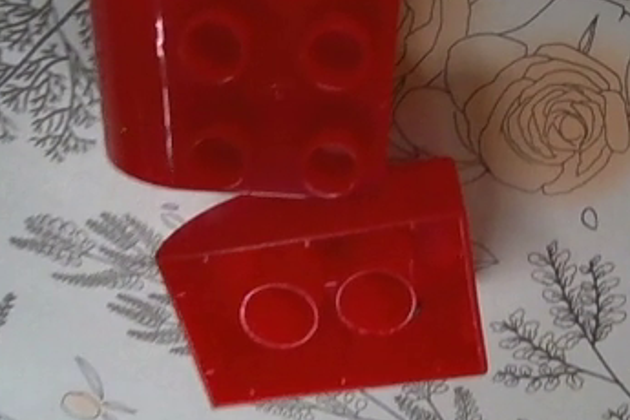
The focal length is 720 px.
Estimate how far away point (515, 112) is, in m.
0.12
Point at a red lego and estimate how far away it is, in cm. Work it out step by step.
Pixel: (247, 70)
Edge pixels: (100, 66), (391, 84)
Size in the image = sqrt((391 - 100)^2 + (84 - 66)^2) = 292 px
Actual size: about 4.3 cm
Depth = focal length * actual size / size in the image = 720 * 4.3 / 292 = 10.6 cm
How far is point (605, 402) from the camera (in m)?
0.15
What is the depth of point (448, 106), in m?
0.12
